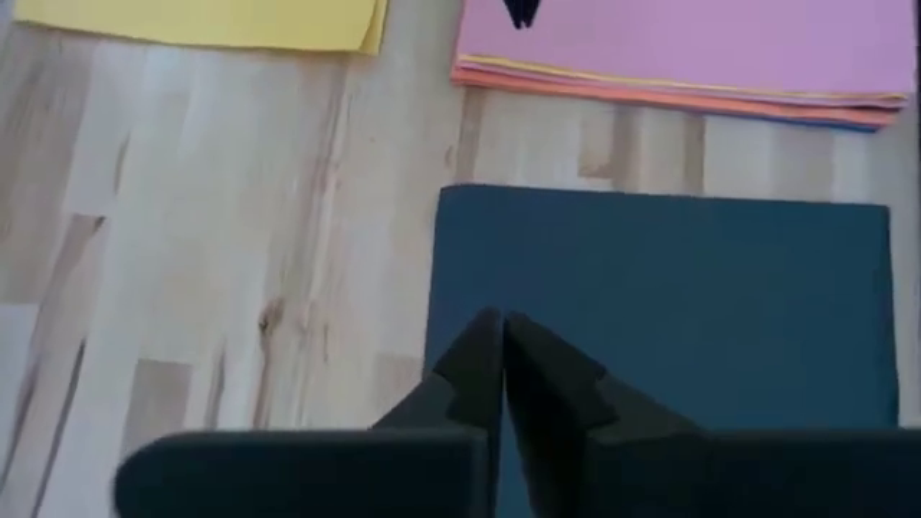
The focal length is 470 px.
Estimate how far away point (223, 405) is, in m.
0.332
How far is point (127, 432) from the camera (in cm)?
33.6
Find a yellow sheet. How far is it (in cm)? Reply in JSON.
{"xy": [266, 23], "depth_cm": 36.9}
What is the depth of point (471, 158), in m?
0.341
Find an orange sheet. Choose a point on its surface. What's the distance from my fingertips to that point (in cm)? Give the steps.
Where the fingertips would meet: at (505, 339), depth ≈ 10.9 cm
Orange sheet: at (868, 117), depth ≈ 31.3 cm
Forward = object depth - fingertip depth = 31.3 - 10.9 = 20.4 cm
Right of the fingertips ≈ 26.7 cm
Down from the fingertips ≈ -11.5 cm
Distance = √(forward² + right² + down²) = √(20.4² + 26.7² + (-11.5)²) = 35.5 cm
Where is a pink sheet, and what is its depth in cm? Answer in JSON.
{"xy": [766, 48], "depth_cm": 32.7}
